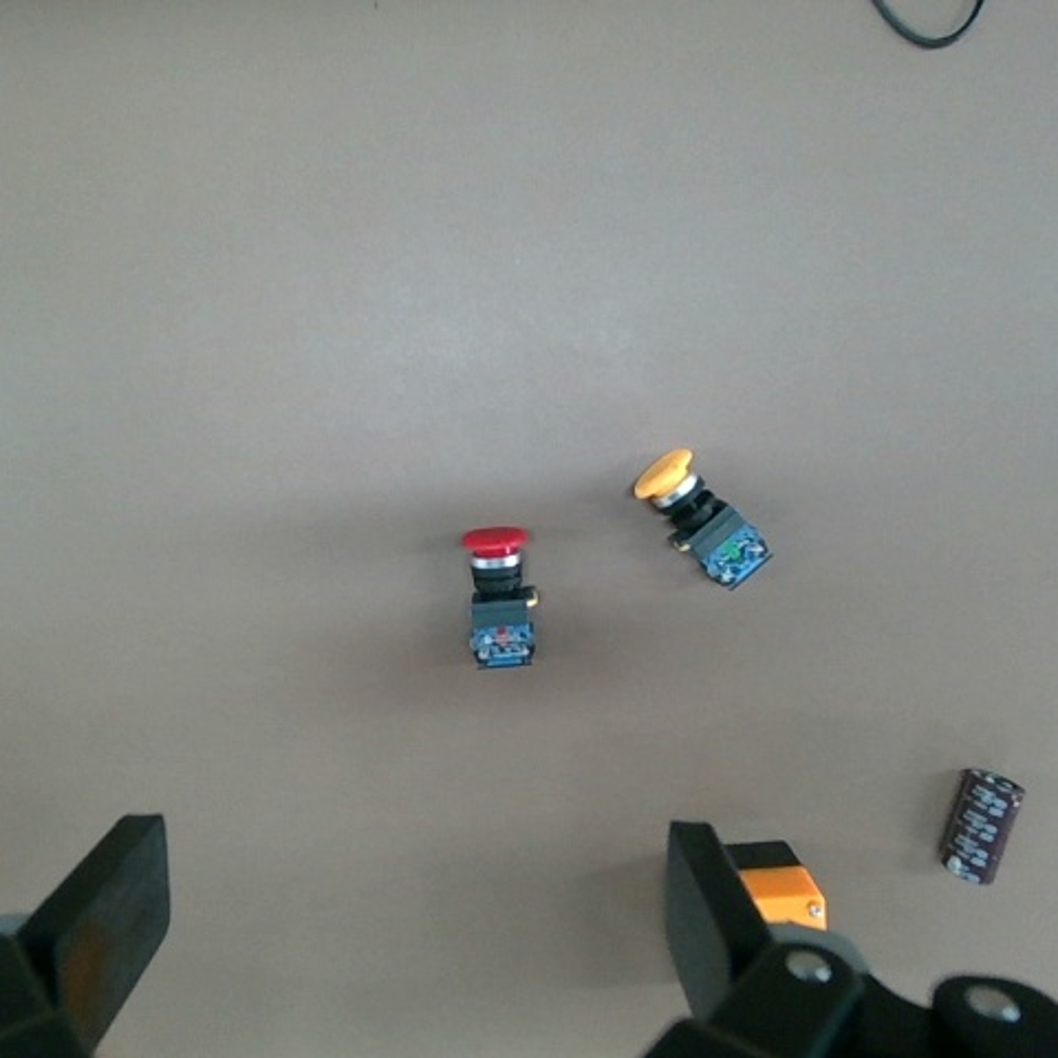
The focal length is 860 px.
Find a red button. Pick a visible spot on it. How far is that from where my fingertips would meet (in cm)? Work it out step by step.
Where the fingertips would meet: at (425, 843), depth ~ 16.4 cm
Red button: at (492, 541), depth ~ 49.2 cm
Ahead = object depth - fingertip depth = 49.2 - 16.4 = 32.8 cm
Right of the fingertips ~ 1.7 cm
Down from the fingertips ~ -5.5 cm
Distance = sqrt(ahead**2 + right**2 + down**2) = sqrt(32.8**2 + 1.7**2 + (-5.5)**2) = 33.3 cm
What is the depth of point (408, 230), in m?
0.486
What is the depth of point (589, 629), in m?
0.518
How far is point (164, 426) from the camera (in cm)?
50.9
